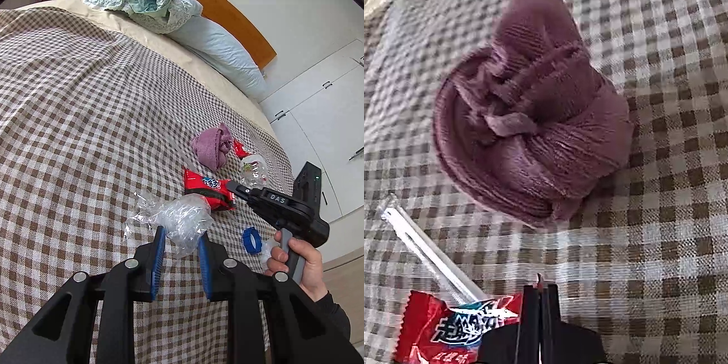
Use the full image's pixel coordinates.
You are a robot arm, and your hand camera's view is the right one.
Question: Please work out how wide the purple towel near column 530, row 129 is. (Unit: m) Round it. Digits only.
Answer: 0.07

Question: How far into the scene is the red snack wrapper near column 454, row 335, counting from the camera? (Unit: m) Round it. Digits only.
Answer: 0.14

